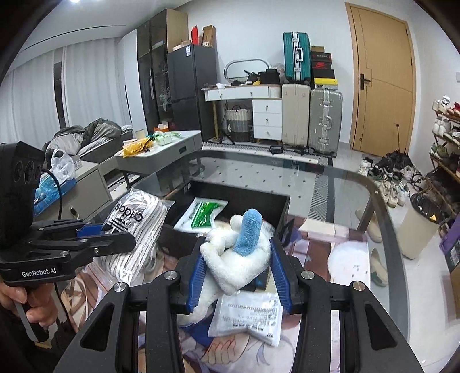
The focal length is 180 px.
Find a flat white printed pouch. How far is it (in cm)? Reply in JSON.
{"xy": [247, 319], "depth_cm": 17.0}
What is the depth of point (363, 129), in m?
1.75
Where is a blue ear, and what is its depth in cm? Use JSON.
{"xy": [235, 249], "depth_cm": 10.7}
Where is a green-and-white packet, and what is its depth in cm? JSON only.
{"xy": [204, 215], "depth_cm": 28.0}
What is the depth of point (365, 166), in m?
1.28
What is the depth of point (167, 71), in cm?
200.6
